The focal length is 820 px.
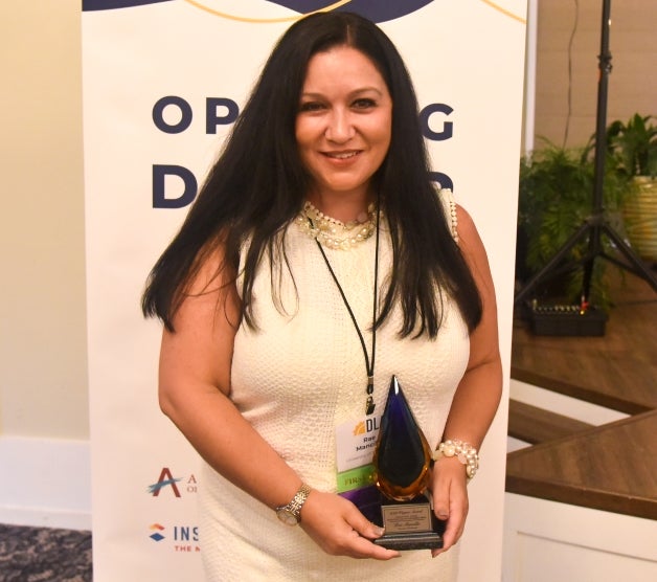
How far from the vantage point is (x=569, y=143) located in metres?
4.37

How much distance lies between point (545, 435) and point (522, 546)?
1.81 ft

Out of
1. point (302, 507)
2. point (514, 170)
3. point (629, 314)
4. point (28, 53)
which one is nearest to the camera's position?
point (302, 507)

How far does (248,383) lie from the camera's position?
1.13 m

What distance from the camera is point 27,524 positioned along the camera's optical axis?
2.74 m

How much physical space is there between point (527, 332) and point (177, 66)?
1.94 meters

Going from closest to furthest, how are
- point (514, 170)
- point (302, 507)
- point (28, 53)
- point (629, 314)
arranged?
point (302, 507)
point (514, 170)
point (28, 53)
point (629, 314)

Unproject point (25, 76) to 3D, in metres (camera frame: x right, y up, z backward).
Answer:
(-0.93, 0.66, -2.54)

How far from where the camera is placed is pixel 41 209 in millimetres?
2605

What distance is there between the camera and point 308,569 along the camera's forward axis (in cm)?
119

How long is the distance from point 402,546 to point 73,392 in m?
1.86

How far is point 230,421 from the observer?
112cm

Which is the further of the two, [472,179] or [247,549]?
[472,179]

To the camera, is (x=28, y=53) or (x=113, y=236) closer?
(x=113, y=236)

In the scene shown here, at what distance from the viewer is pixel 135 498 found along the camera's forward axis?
1.88 m

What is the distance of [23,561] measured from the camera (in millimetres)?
2525

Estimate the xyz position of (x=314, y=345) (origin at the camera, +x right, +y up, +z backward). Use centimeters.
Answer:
(-2, -7, -112)

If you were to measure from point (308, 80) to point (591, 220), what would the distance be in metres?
1.76

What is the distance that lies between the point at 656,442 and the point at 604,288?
1188mm

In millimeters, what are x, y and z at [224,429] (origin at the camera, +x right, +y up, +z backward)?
(-141, -188, -1119)

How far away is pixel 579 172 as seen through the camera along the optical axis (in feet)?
10.4

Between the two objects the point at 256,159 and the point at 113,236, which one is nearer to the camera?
the point at 256,159

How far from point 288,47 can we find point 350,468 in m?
0.59
